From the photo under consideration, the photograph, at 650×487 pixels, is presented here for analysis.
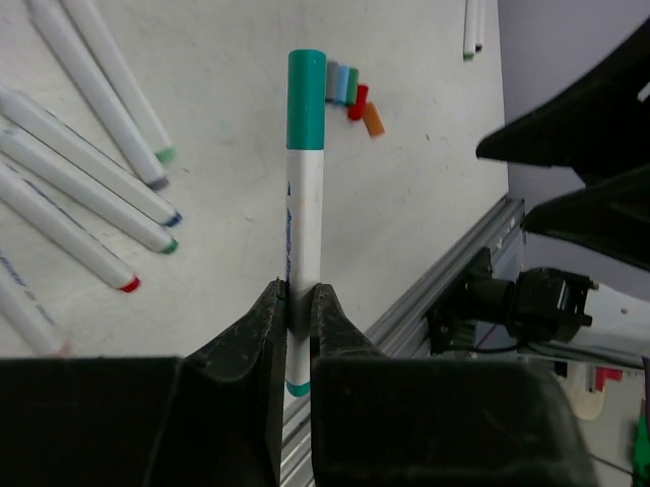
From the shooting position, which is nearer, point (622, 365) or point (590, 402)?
point (622, 365)

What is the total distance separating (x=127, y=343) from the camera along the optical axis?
0.218m

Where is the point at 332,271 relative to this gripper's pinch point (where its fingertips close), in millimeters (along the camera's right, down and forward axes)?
(19, 4, 198)

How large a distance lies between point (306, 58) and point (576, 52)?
2.164 ft

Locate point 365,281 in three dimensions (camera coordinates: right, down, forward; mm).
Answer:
(46, 33, 386)

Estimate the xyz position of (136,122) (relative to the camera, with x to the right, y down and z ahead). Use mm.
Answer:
(-93, -64, 204)

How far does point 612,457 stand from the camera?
2272 mm

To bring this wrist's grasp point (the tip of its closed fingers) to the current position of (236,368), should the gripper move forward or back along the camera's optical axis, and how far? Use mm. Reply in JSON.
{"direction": "back", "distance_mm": 79}

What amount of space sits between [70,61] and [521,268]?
0.819 m

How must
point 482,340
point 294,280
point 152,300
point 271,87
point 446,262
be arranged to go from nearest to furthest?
point 294,280, point 152,300, point 271,87, point 446,262, point 482,340

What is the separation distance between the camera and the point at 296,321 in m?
0.137

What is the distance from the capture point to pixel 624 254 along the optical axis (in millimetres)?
197

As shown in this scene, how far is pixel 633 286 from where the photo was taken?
694mm

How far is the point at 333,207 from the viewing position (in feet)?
1.121

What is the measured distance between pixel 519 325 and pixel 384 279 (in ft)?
0.655

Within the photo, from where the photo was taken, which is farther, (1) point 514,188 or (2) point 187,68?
(1) point 514,188

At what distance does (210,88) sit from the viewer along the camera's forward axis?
24.4cm

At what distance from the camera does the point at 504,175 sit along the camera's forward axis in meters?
0.670

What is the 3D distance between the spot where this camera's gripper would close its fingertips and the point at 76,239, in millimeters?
117

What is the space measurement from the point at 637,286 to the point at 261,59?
757 mm

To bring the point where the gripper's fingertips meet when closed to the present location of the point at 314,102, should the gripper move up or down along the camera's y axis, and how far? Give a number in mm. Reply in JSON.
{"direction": "up", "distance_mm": 62}

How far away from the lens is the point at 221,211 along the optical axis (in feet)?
0.846

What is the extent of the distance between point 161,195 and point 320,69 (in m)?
0.140

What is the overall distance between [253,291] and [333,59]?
200mm

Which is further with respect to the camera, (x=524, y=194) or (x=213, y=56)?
(x=524, y=194)

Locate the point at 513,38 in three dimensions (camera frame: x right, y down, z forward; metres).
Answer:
(0.313, -0.335, 0.631)

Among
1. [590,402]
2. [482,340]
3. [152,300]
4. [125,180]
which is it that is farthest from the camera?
[590,402]
